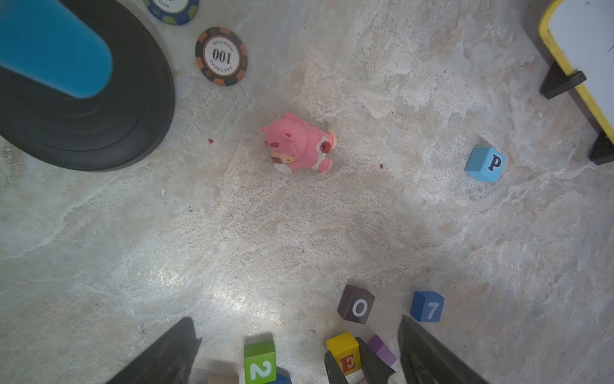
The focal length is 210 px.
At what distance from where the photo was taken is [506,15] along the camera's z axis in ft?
0.76

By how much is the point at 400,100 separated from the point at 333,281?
0.19 metres

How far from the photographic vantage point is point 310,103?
19.3 cm

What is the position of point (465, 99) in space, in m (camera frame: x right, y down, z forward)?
(0.182, -0.105, 0.234)

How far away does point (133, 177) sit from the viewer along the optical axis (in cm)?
16.6

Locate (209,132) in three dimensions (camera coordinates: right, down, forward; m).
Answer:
(-0.073, -0.053, 0.176)

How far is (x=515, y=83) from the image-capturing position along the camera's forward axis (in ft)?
0.81

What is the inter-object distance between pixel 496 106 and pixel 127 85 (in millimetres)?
359

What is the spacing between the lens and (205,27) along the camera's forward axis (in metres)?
0.17

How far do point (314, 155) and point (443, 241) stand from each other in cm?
19.5

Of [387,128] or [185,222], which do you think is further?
[387,128]

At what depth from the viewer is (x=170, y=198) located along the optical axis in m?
0.17

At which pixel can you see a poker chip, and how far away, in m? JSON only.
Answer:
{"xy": [220, 56], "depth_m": 0.168}

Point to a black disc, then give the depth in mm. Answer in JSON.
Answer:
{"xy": [99, 125], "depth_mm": 143}

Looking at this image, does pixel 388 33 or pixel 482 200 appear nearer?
pixel 388 33

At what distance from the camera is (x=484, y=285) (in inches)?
11.07

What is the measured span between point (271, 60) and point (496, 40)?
249 millimetres

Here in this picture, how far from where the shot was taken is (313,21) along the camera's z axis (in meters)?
0.18

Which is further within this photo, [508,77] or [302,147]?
[508,77]
